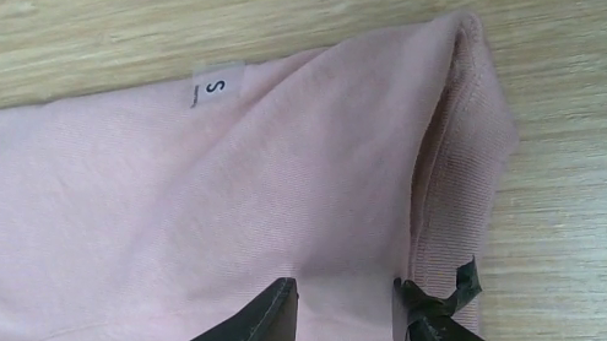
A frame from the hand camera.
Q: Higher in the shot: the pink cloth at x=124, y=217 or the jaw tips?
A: The pink cloth at x=124, y=217.
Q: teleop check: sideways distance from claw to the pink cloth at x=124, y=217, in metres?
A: 0.088 m to the left.
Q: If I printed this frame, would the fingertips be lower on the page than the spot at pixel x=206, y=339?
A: No.
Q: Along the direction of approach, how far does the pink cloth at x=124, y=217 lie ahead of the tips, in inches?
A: 1.8 in.
